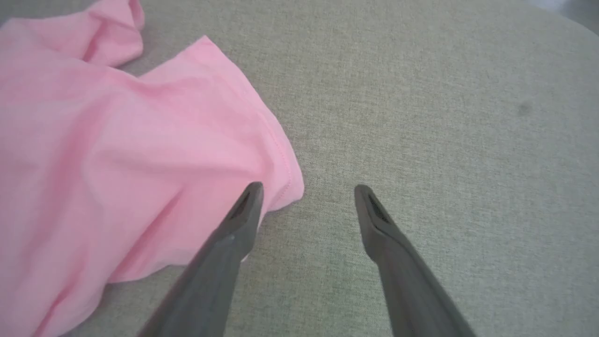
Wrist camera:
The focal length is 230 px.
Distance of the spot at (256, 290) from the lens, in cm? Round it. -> 13 centimeters, roughly.
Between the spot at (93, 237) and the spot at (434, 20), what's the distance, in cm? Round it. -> About 29 centimeters apart.
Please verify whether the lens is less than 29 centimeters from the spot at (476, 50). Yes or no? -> yes
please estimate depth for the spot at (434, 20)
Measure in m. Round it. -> That's 0.20 meters.
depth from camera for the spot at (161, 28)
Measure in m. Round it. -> Estimated at 0.17 meters.
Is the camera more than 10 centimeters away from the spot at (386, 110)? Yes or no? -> yes
